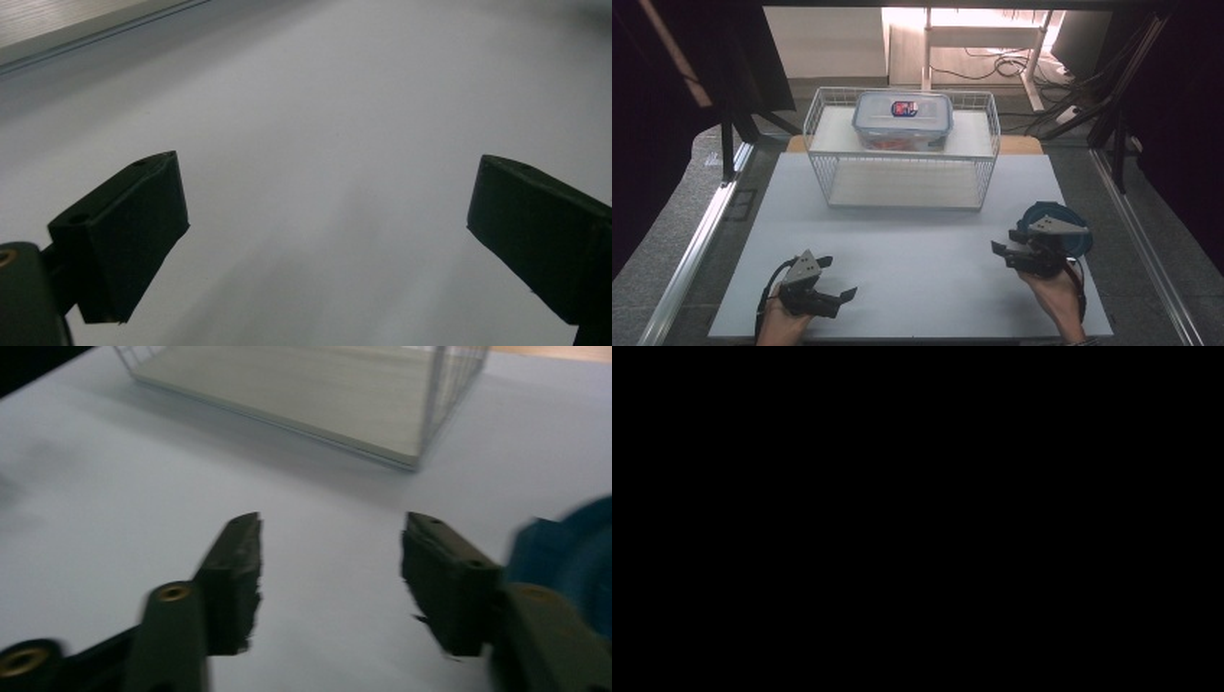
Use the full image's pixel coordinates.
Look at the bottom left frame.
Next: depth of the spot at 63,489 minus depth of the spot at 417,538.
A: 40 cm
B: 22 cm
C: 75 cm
B
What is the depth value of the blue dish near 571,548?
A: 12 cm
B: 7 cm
A
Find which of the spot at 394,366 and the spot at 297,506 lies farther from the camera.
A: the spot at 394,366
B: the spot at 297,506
A
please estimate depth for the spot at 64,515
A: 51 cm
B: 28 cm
B
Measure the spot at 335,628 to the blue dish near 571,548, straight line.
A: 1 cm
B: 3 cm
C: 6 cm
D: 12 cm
D
